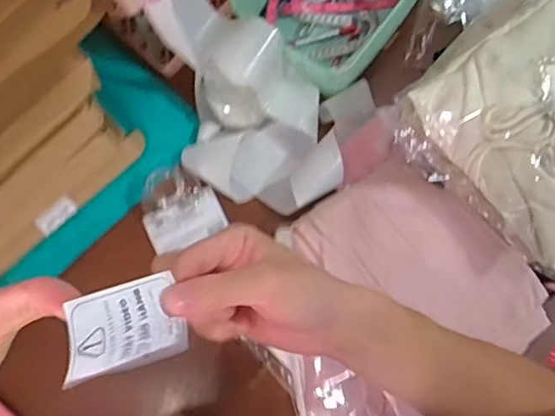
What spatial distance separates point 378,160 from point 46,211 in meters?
0.43

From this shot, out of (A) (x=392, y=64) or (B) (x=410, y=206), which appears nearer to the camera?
(B) (x=410, y=206)

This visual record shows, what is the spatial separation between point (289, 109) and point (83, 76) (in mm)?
259

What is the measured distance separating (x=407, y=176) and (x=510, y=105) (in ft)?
0.51

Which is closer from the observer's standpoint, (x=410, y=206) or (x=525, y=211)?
(x=525, y=211)

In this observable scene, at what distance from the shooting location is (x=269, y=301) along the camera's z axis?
340 millimetres

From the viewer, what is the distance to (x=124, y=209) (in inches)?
30.53

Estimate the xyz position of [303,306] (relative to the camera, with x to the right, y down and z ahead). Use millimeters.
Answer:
(16, 61, 350)

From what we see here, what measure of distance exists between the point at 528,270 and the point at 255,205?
36.0 centimetres

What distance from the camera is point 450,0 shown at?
75.9 centimetres

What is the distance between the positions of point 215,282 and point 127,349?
59 mm

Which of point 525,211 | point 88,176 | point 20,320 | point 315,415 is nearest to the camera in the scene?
point 20,320

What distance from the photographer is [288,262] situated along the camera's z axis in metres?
0.36

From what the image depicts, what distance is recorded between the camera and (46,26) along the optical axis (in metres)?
0.58

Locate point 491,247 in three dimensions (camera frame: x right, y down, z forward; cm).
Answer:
(25.0, 4.6, 64.4)

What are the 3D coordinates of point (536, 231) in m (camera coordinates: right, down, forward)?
(0.276, 0.025, 0.585)

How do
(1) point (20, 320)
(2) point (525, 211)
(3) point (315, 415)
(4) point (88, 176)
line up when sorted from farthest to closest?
1. (4) point (88, 176)
2. (3) point (315, 415)
3. (2) point (525, 211)
4. (1) point (20, 320)

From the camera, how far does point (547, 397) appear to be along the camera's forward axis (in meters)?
0.41

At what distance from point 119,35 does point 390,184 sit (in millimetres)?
448

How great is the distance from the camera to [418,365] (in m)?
0.39

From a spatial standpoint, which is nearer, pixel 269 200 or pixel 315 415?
pixel 315 415

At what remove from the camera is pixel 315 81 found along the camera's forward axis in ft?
2.52

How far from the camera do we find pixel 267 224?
2.540ft
